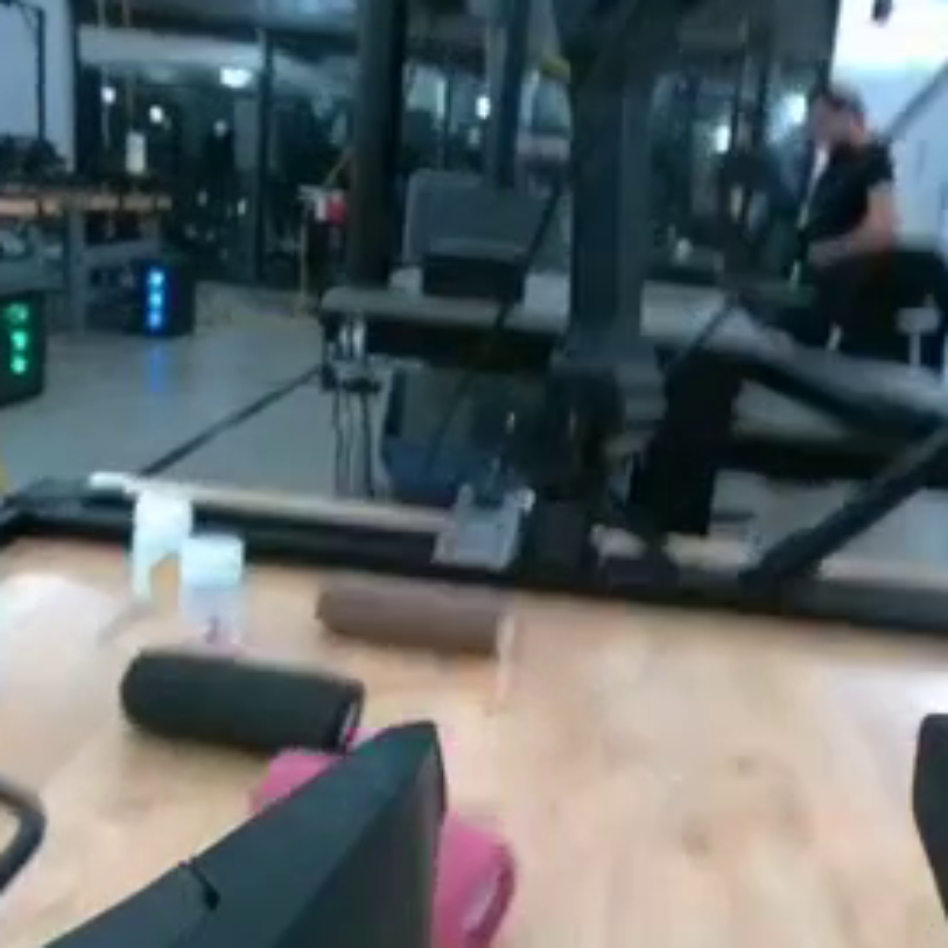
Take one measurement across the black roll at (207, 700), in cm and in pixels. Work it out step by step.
Real span ≈ 10.9 cm
Edge pixels: (120, 687), (359, 723)
Apparent span = √((359 - 120)² + (723 - 687)²) = 242 px
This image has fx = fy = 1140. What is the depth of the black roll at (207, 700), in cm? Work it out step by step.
Depth = focal length × real span / apparent span = 1140 × 10.9 / 242 = 51.3 cm
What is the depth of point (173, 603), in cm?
67.4
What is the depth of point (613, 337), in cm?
74.1
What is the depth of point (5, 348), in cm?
441.5
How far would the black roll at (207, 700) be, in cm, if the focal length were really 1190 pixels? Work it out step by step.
Depth = focal length × real span / apparent span = 1190 × 10.9 / 242 = 53.6 cm
